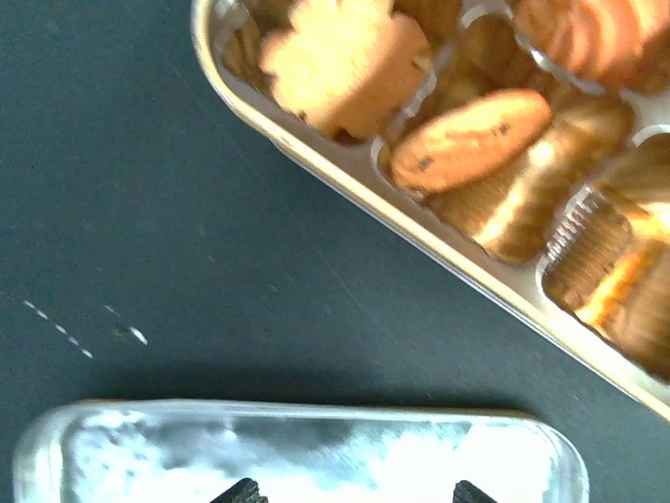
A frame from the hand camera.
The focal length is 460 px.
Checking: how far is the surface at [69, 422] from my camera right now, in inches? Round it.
about 6 inches
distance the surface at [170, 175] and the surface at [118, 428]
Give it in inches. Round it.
about 3 inches
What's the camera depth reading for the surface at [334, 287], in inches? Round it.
about 6 inches
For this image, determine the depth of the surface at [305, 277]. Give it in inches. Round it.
about 6 inches
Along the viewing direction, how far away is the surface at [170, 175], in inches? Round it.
about 6 inches
